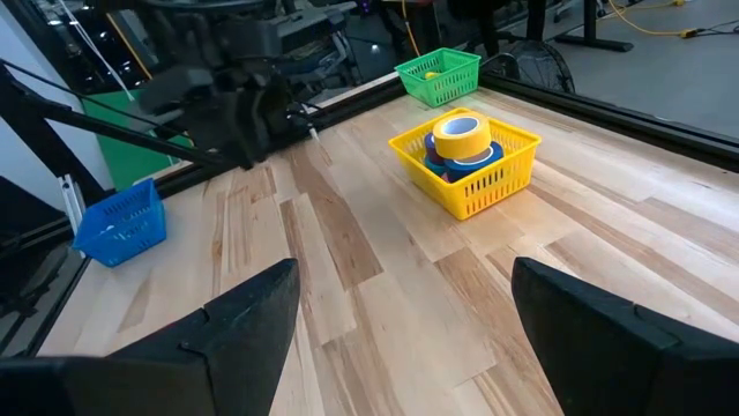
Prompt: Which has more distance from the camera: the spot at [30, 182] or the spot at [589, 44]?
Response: the spot at [589, 44]

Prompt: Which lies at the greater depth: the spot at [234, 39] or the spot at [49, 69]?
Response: the spot at [49, 69]

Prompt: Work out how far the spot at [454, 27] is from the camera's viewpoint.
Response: 2.87 m

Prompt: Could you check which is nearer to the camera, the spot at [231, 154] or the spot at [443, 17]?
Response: the spot at [231, 154]

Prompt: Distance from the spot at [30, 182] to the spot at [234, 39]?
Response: 3.11 m

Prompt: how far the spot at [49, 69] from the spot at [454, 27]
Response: 3.13 m

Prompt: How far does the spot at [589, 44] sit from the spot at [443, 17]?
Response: 1.19 m

